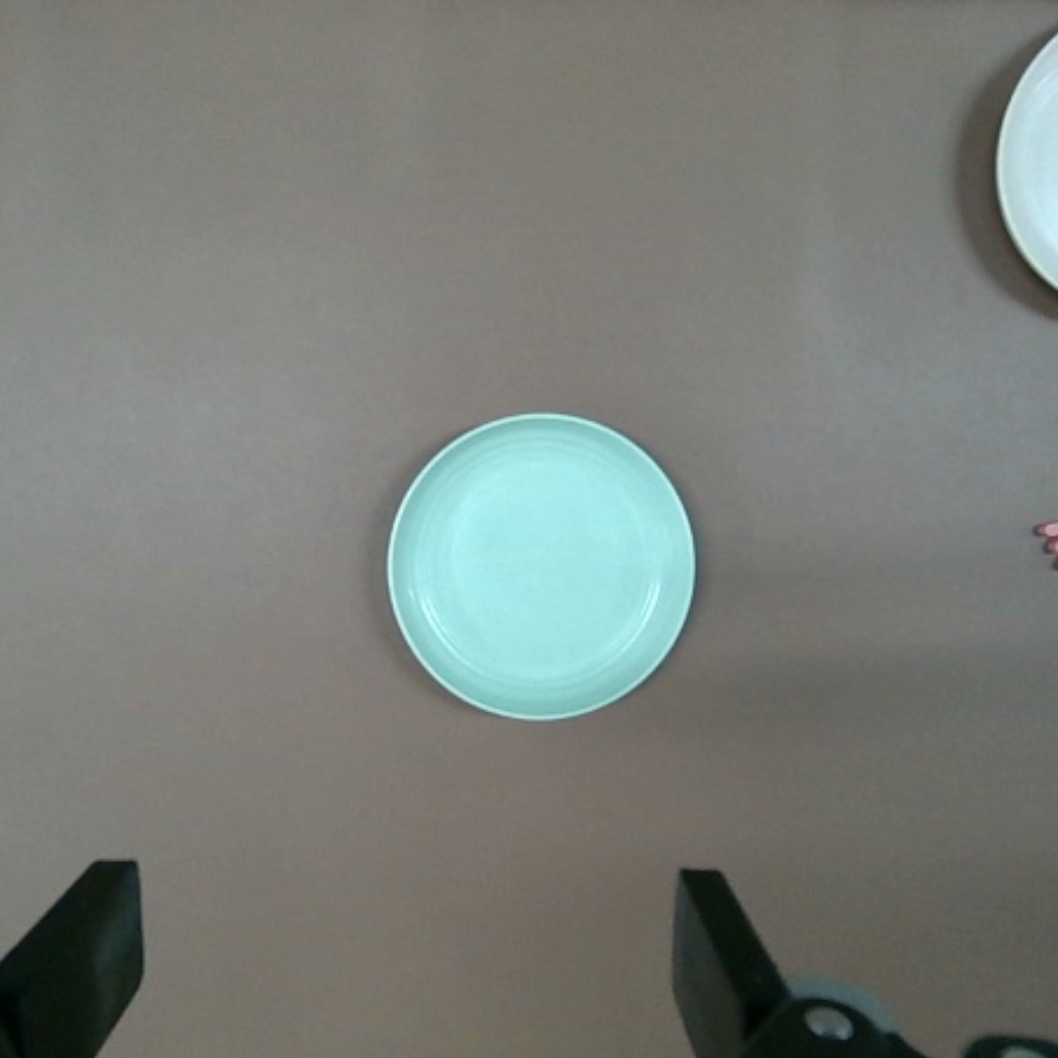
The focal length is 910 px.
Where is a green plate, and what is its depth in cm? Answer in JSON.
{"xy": [539, 562], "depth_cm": 61.0}
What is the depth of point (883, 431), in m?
0.610
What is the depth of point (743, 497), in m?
0.613
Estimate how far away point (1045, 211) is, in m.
0.590
